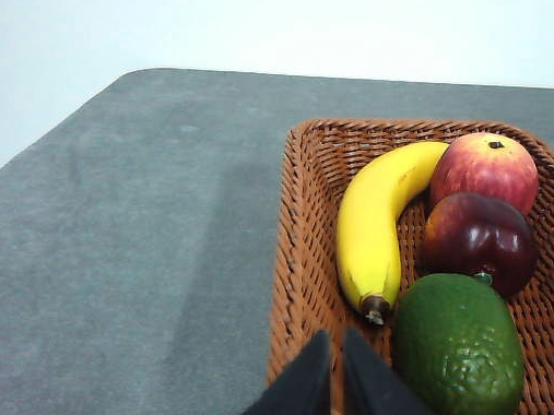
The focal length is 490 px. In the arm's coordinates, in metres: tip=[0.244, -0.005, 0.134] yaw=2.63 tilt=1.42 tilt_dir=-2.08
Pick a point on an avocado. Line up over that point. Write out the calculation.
Avocado: at (458, 346)
Spot straight below the gripper: below the picture
Offset right in the picture ≈ 0.050 m
Offset up in the picture ≈ 0.057 m
Picture right, in the arm's axes = (cos(yaw), sin(yaw)) = (cos(2.63), sin(2.63)) = (-0.872, 0.490)
Picture up, in the arm's axes = (-sin(yaw), cos(yaw)) = (-0.490, -0.872)
Move = offset right × picture right + offset up × picture up = 0.050 × (-0.872, 0.490) + 0.057 × (-0.490, -0.872) = (-0.072, -0.025) m
Target = tip + move = (0.244, -0.005) + (-0.072, -0.025) = (0.172, -0.030) m
Distance to move = √((-0.072)² + (-0.025)²) = 0.076 m
Lined up to begin with (within 0.02 m)? 0.076 ≥ 0.02, so no
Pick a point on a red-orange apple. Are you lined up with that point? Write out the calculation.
Red-orange apple: at (485, 170)
Spot straight below the gripper: below the picture
Offset right in the picture ≈ 0.095 m
Offset up in the picture ≈ 0.199 m
Picture right, in the arm's axes = (cos(yaw), sin(yaw)) = (cos(2.63), sin(2.63)) = (-0.872, 0.490)
Picture up, in the arm's axes = (-sin(yaw), cos(yaw)) = (-0.490, -0.872)
Move = offset right × picture right + offset up × picture up = 0.095 × (-0.872, 0.490) + 0.199 × (-0.490, -0.872) = (-0.180, -0.127) m
Target = tip + move = (0.244, -0.005) + (-0.180, -0.127) = (0.064, -0.132) m
Distance to move = √((-0.180)² + (-0.127)²) = 0.220 m
Lined up (within 0.02 m)? 0.220 ≥ 0.02, so no
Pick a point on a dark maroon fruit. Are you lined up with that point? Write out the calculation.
Dark maroon fruit: at (481, 239)
Spot straight below the gripper: below the picture
Offset right in the picture ≈ 0.078 m
Offset up in the picture ≈ 0.138 m
Picture right, in the arm's axes = (cos(yaw), sin(yaw)) = (cos(2.63), sin(2.63)) = (-0.872, 0.490)
Picture up, in the arm's axes = (-sin(yaw), cos(yaw)) = (-0.490, -0.872)
Move = offset right × picture right + offset up × picture up = 0.078 × (-0.872, 0.490) + 0.138 × (-0.490, -0.872) = (-0.136, -0.082) m
Target = tip + move = (0.244, -0.005) + (-0.136, -0.082) = (0.108, -0.087) m
Distance to move = √((-0.136)² + (-0.082)²) = 0.159 m
Lined up (within 0.02 m)? 0.159 ≥ 0.02, so no
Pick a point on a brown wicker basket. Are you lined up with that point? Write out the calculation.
Brown wicker basket: at (296, 256)
Spot straight below the gripper: below the picture
Offset right in the picture ≈ -0.019 m
Offset up in the picture ≈ 0.110 m
Picture right, in the arm's axes = (cos(yaw), sin(yaw)) = (cos(2.63), sin(2.63)) = (-0.872, 0.490)
Picture up, in the arm's axes = (-sin(yaw), cos(yaw)) = (-0.490, -0.872)
Move = offset right × picture right + offset up × picture up = -0.019 × (-0.872, 0.490) + 0.110 × (-0.490, -0.872) = (-0.037, -0.105) m
Target = tip + move = (0.244, -0.005) + (-0.037, -0.105) = (0.207, -0.110) m
Distance to move = √((-0.037)² + (-0.105)²) = 0.111 m
Lined up (within 0.02 m)? 0.111 ≥ 0.02, so no
